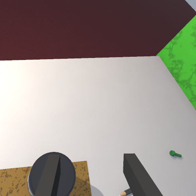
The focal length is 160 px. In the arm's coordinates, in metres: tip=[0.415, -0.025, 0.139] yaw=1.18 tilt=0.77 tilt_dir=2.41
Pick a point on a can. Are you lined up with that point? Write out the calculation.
Can: pixel (65, 176)
Where the gripper would land if lowered vertically: (60, 176)
Offset right in the image ≈ 0.008 m
Offset up in the image ≈ 0.001 m
Image right, in the arm's axes = (cos(yaw), sin(yaw)) = (cos(1.18), sin(1.18)) = (0.381, 0.925)
Image up, in the arm's axes = (-sin(yaw), cos(yaw)) = (-0.925, 0.381)
Move = offset right * image right + offset up * image up = 0.008 * (0.381, 0.925) + 0.001 * (-0.925, 0.381) = (0.002, 0.008) m
Target = tip + move = (0.415, -0.025) + (0.002, 0.008) = (0.417, -0.017) m
Length of the move = sqrt(0.002^2 + 0.008^2) = 0.008 m
Lined up (within 0.02 m)? 0.008 < 0.02, so yes
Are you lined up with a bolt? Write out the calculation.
Bolt: pixel (174, 154)
Where the gripper would land if lowered vertically: (60, 176)
Offset right in the image ≈ 0.352 m
Offset up in the image ≈ 0.072 m
Image right, in the arm's axes = (cos(yaw), sin(yaw)) = (cos(1.18), sin(1.18)) = (0.381, 0.925)
Image up, in the arm's axes = (-sin(yaw), cos(yaw)) = (-0.925, 0.381)
Move = offset right * image right + offset up * image up = 0.352 * (0.381, 0.925) + 0.072 * (-0.925, 0.381) = (0.068, 0.353) m
Target = tip + move = (0.415, -0.025) + (0.068, 0.353) = (0.483, 0.328) m
Length of the move = sqrt(0.068^2 + 0.353^2) = 0.359 m
Lined up (within 0.02 m)? 0.359 >= 0.02, so no
